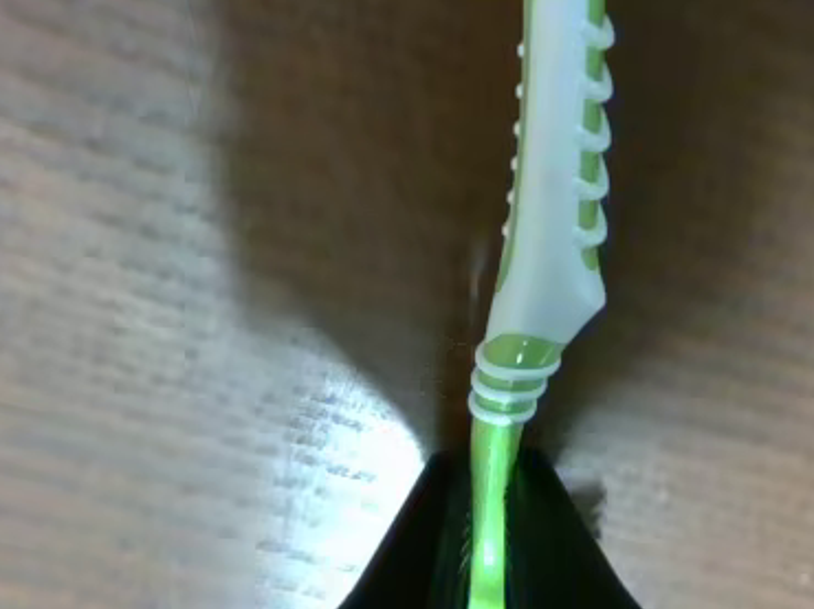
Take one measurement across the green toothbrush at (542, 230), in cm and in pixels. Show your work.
True span ≈ 1.1 cm
Edge pixels: (507, 227), (603, 237)
Span in pixels = √((603 - 507)² + (237 - 227)²) = 97 px
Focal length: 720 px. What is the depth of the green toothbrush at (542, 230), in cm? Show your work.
Distance = focal length · true span / span in pixels = 720 · 1.1 / 97 = 8.2 cm
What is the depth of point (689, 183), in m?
0.079
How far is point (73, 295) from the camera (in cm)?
8.5
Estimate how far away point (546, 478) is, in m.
0.082
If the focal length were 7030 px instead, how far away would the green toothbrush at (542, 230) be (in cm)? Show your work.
Distance = focal length · true span / span in pixels = 7030 · 1.1 / 97 = 79.7 cm
